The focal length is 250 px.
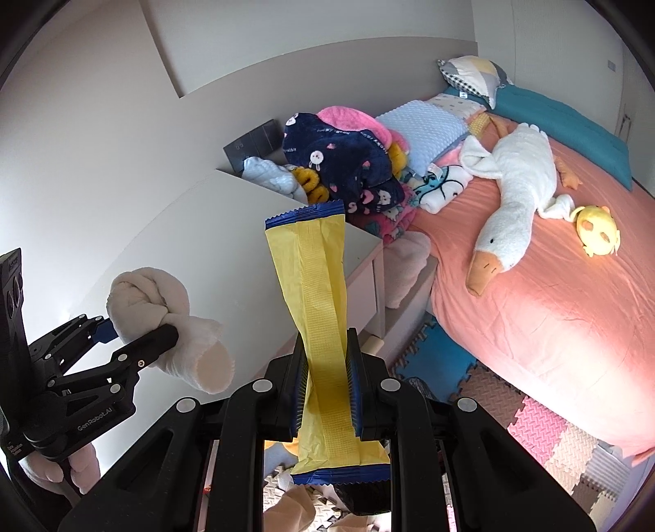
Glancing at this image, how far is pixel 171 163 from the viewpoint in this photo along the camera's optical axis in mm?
462

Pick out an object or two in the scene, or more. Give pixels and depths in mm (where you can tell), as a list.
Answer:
- white goose plush (516, 180): 563 mm
- pink sheet (553, 307)
- wad (164, 303): 156 mm
- yellow plush (598, 233)

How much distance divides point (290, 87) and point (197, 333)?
0.714 meters

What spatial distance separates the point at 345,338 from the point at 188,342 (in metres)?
0.107

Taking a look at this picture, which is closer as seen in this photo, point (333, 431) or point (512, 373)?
point (333, 431)

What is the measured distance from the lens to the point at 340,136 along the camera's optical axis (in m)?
0.513

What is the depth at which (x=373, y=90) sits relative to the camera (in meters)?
0.786

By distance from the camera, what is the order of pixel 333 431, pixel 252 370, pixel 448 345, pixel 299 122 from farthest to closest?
1. pixel 448 345
2. pixel 299 122
3. pixel 252 370
4. pixel 333 431

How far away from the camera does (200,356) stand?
139 mm

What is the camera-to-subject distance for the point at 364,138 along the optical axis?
0.491m

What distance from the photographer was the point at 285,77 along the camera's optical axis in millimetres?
538

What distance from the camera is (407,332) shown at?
30.62 inches

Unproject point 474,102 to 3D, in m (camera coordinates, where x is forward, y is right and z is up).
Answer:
(0.978, 0.825, 0.970)

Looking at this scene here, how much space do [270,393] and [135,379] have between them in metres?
0.103

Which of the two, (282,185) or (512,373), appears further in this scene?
(512,373)

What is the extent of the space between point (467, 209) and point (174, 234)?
0.767m

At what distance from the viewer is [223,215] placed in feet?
1.359

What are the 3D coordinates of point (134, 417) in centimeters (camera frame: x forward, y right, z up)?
(22.3, -26.1, -19.3)
